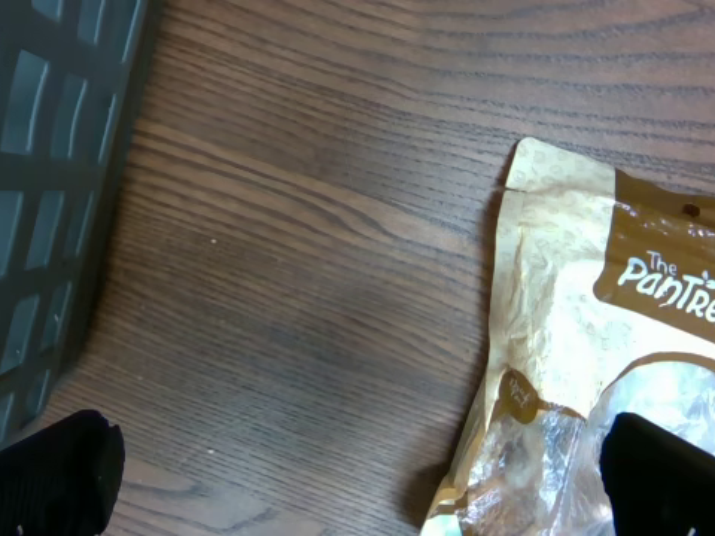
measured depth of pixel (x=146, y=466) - 9.5 inches
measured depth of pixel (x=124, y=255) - 9.0 inches
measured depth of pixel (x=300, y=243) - 8.9 inches
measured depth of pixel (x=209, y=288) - 9.0 inches
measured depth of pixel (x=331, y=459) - 9.4 inches
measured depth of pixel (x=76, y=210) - 6.7 inches
